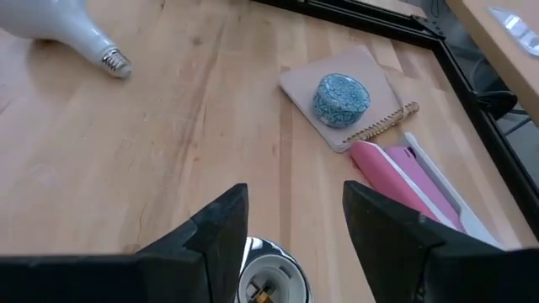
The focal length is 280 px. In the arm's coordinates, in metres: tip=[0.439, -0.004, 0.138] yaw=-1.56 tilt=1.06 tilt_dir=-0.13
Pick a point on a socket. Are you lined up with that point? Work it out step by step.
Socket: at (269, 282)
Where the gripper would land, going straight down: (239, 284)
Offset right in the image ≈ 0.023 m
Offset up in the image ≈ 0.004 m
Image right, in the arm's axes = (cos(yaw), sin(yaw)) = (cos(-1.56), sin(-1.56)) = (0.011, -1.000)
Image up, in the arm's axes = (-sin(yaw), cos(yaw)) = (1.000, 0.011)
Move = offset right · image right + offset up · image up = 0.023 · (0.011, -1.000) + 0.004 · (1.000, 0.011) = (0.004, -0.023) m
Goal = tip + move = (0.439, -0.004) + (0.004, -0.023) = (0.443, -0.027) m
Length of the move = √(0.004² + (-0.023)²) = 0.023 m
Lined up (within 0.02 m)? 0.023 ≥ 0.02, so no
